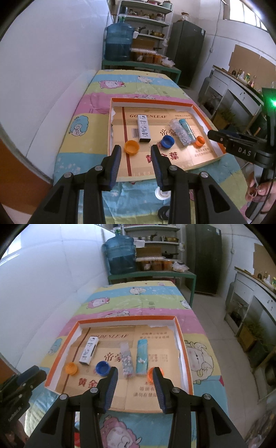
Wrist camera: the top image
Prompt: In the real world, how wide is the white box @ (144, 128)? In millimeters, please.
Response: Approx. 27 mm

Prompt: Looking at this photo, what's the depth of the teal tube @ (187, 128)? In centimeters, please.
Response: Approx. 27.2 cm

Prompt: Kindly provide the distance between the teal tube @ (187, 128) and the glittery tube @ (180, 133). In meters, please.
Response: Approx. 0.040 m

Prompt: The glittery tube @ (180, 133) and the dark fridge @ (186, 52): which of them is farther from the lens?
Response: The dark fridge

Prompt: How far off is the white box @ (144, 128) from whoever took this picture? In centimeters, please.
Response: Approx. 24.6 cm

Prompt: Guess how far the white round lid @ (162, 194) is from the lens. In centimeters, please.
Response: Approx. 14.3 cm

